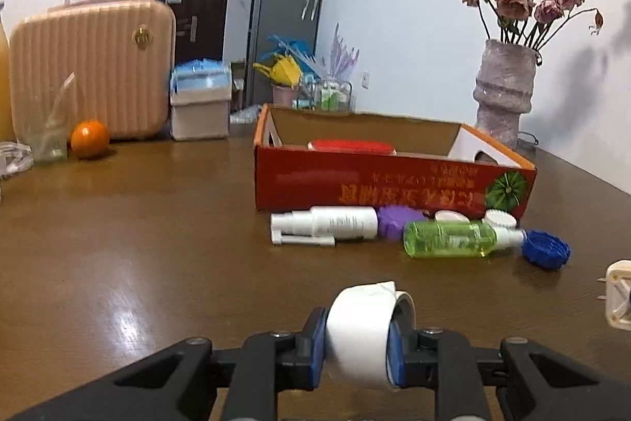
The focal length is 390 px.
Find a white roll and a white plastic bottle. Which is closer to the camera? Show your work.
White roll: pixel (360, 315), depth: about 13.2 cm
White plastic bottle: pixel (320, 222), depth: about 34.3 cm
Comparison: 13.2 < 34.3
Closer to the camera: white roll
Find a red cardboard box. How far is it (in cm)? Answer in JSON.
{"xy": [443, 166], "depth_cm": 40.1}
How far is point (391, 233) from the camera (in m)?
0.371
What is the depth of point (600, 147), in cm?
75.2
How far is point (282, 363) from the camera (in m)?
0.098
